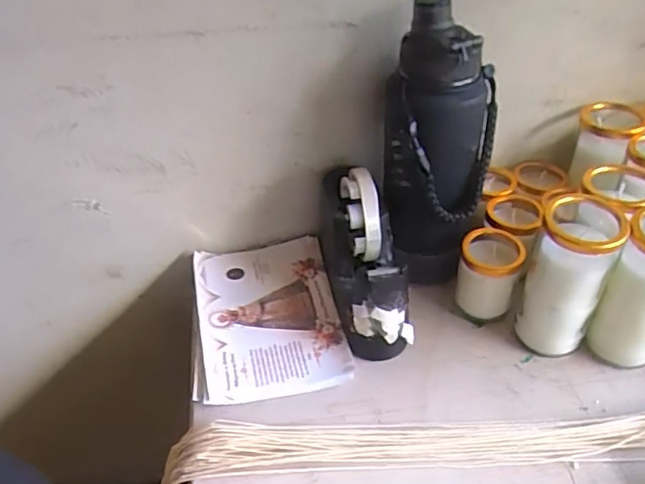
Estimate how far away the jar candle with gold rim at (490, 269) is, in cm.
55.6
